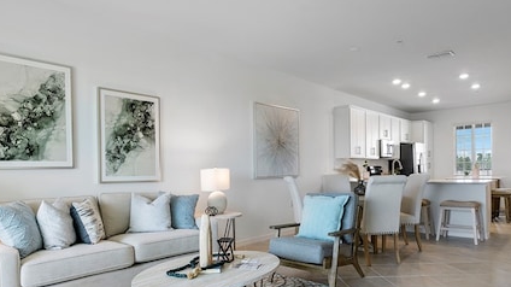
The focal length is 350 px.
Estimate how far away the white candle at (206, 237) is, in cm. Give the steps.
Opposite edges: (205, 213), (206, 267)
Real size ≈ 37.0 cm
Size in pixels = √((206 − 205)² + (267 − 213)²) = 54 px
Distance = focal length × real size ÷ size in pixels = 350 × 37.0 ÷ 54 = 239.8 cm
